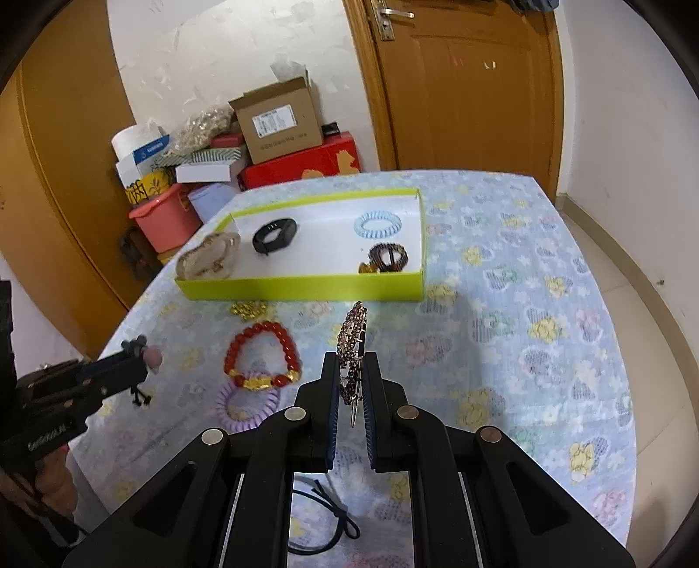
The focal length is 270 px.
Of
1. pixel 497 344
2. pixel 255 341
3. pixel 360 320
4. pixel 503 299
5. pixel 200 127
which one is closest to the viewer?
pixel 360 320

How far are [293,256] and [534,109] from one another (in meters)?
1.21

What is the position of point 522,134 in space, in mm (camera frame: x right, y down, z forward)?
(750, -682, 824)

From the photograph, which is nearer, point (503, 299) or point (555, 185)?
point (503, 299)

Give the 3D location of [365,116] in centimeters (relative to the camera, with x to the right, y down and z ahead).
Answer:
(6.6, -65.7, 83.9)

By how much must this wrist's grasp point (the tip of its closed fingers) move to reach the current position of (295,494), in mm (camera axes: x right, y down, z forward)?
(-34, 89, 1)

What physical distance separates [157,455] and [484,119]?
1.26m

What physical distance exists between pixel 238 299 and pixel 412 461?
0.25 m

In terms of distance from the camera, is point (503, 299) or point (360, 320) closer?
point (360, 320)

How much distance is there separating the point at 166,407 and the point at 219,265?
183mm

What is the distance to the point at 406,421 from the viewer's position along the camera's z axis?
0.07 meters

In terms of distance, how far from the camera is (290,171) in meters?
0.81

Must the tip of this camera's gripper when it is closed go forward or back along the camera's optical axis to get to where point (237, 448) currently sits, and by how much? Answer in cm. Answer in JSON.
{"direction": "back", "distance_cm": 6.8}

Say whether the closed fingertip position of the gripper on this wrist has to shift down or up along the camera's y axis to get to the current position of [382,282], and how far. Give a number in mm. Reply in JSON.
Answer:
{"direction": "up", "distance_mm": 45}

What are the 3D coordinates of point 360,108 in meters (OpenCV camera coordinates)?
(0.046, -0.677, 0.817)

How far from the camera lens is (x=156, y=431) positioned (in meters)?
0.17

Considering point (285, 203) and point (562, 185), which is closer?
point (285, 203)

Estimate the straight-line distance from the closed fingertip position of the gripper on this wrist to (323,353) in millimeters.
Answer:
78

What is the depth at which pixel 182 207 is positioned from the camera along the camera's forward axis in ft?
2.58

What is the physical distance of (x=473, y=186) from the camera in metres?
0.34

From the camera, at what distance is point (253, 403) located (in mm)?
183

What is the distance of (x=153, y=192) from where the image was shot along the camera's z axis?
0.70m

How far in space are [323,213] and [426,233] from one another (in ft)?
0.46

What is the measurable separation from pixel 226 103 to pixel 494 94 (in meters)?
0.97

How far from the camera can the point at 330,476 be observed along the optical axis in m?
0.14

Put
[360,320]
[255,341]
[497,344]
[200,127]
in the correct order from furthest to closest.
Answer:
[200,127] > [255,341] > [497,344] > [360,320]

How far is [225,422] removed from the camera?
6.66 inches
